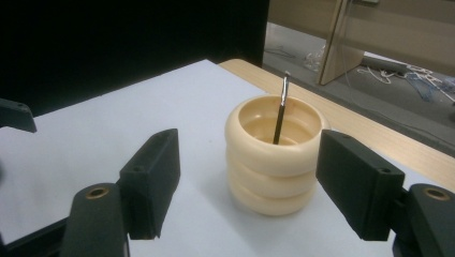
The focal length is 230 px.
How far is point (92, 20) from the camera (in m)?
0.763
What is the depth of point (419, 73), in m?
1.981
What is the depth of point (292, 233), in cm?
23.9
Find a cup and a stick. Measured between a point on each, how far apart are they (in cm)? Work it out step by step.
Cup: pixel (274, 161), depth ≈ 19.4 cm
Stick: pixel (279, 112), depth ≈ 25.0 cm
Gap across the image ≈ 4.7 cm
Depth gap = 25.0 - 19.4 = 5.6 cm
Total distance = √(gap across the image² + depth gap²) = √(4.7² + 5.6²) = 7.3 cm
